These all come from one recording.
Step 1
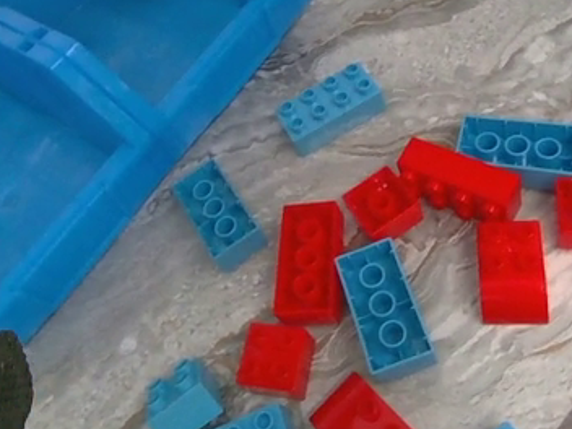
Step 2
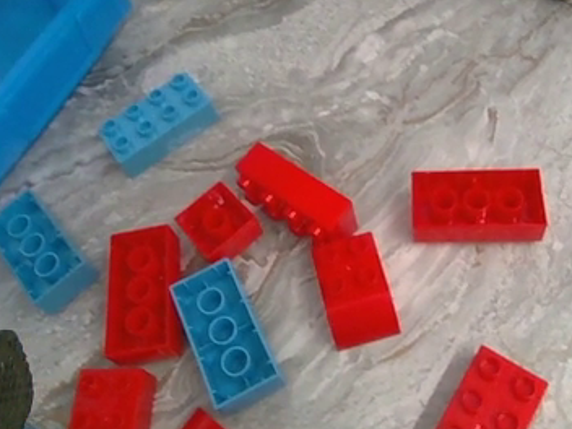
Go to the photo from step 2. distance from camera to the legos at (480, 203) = 31.5 centimeters
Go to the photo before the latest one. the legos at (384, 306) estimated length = 6.5 centimeters
